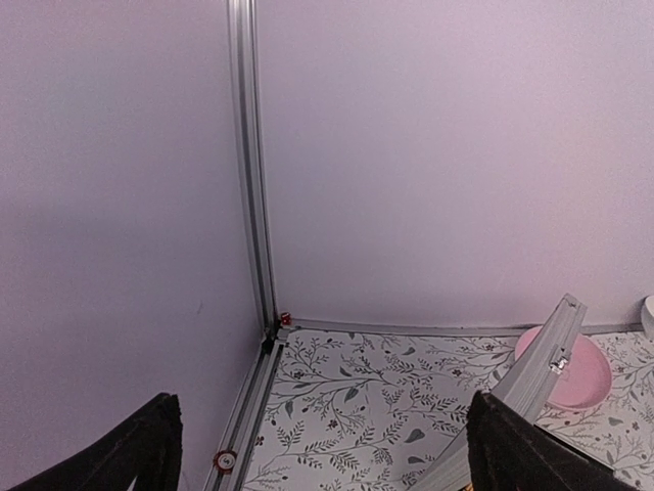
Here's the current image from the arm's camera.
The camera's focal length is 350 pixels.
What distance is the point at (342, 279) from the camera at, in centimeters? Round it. about 61 cm
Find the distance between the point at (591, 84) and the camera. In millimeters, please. about 389 mm
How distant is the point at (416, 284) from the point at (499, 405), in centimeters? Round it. about 53 cm
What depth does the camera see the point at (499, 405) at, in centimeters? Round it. about 8 cm
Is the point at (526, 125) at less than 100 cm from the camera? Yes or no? yes
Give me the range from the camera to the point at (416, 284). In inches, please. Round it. about 23 in
